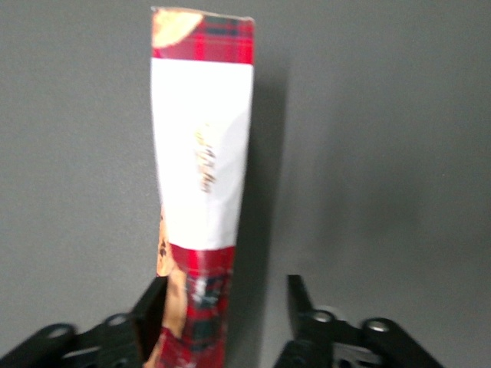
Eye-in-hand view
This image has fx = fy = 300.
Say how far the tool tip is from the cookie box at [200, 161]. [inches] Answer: 3.0 in
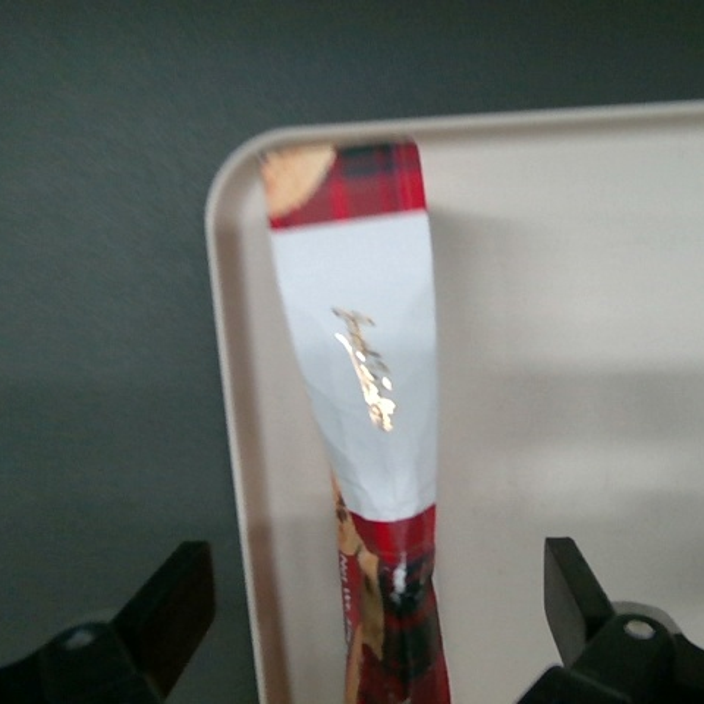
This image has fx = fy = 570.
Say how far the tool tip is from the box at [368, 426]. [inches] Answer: 1.5 in
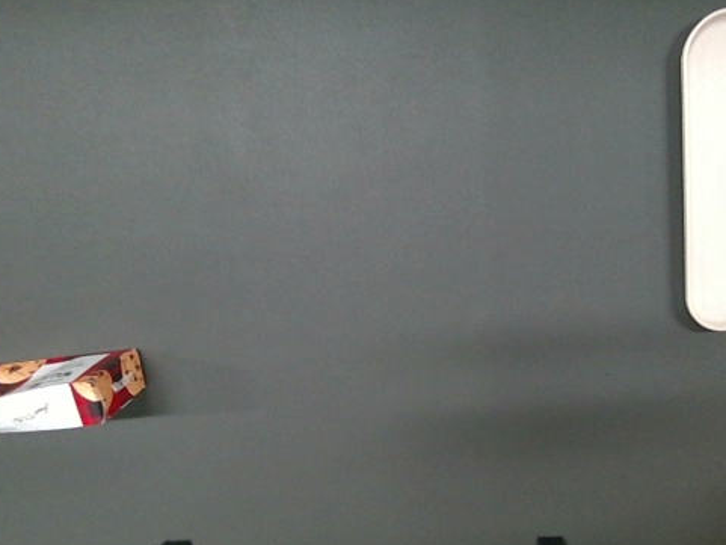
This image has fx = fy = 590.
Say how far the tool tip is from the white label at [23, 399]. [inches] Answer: 17.3 in
